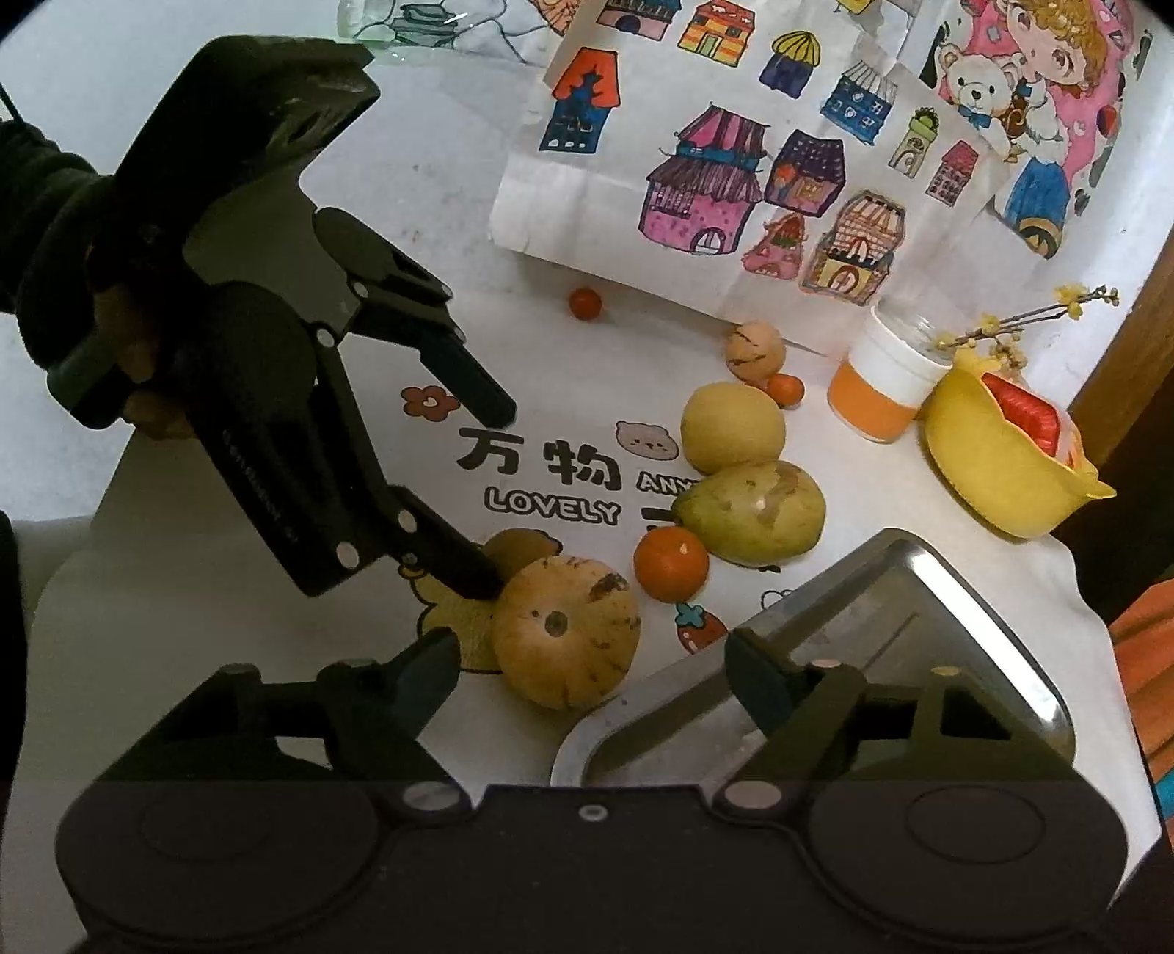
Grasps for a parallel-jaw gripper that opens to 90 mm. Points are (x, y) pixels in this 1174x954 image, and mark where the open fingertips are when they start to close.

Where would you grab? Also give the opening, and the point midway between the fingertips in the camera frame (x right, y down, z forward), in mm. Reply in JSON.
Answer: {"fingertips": [[612, 541], [715, 608]], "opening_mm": 55, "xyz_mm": [32, 30, 242]}

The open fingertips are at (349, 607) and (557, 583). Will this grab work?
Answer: No

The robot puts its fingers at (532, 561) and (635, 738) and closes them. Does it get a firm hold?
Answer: Yes

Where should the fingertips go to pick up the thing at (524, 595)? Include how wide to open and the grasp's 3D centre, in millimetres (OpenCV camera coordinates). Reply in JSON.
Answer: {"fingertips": [[445, 669], [650, 633]], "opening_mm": 78, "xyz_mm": [-13, 50, 186]}

